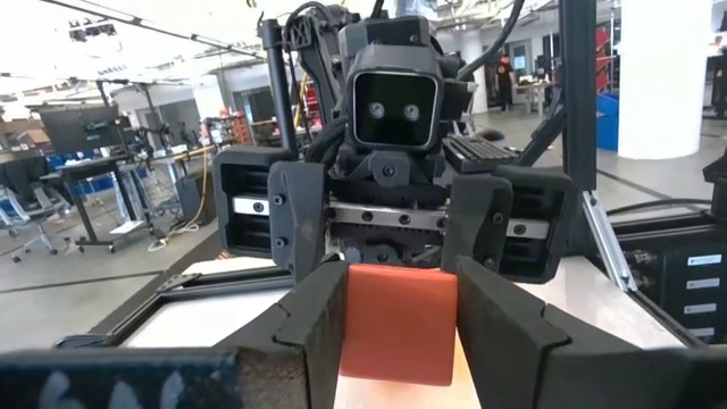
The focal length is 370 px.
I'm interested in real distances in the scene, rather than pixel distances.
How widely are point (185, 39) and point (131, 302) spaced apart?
374.8cm

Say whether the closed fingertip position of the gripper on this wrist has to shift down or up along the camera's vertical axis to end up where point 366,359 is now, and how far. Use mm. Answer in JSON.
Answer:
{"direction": "down", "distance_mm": 22}

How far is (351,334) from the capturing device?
0.327 feet

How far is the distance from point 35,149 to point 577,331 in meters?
5.38

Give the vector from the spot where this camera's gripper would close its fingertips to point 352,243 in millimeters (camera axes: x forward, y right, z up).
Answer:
(99, -18, -1)

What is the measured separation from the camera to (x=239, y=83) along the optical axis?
17.472 feet

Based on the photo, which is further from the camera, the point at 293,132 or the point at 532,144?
the point at 293,132

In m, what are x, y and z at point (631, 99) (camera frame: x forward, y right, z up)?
(3.642, 2.646, 1.087)

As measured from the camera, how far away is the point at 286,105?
3.433 ft

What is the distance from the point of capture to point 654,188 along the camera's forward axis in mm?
3144

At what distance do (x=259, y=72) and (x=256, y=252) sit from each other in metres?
5.75

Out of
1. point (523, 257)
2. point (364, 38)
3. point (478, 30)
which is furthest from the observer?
point (478, 30)

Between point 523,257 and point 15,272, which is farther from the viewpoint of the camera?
point 15,272

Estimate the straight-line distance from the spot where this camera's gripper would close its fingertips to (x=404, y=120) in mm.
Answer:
108

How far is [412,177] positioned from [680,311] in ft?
2.13

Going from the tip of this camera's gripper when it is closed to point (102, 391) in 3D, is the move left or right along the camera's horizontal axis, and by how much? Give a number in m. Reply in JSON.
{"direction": "left", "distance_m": 0.036}

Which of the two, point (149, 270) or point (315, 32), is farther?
point (149, 270)

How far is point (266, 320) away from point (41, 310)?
148.67 inches

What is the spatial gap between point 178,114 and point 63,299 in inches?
120.63

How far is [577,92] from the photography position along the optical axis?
20.29 inches

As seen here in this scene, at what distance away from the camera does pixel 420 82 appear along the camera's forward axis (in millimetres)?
182

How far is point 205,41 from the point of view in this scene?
502.2 cm

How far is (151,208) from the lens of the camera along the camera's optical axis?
14.643 feet

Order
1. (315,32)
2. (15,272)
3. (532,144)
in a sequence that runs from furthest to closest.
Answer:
(15,272), (532,144), (315,32)

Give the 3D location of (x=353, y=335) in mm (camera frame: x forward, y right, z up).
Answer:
(99, -4, -35)

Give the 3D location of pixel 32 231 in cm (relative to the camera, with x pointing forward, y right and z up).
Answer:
(449.8, -413.7, -28.8)

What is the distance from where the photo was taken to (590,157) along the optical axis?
21.29 inches
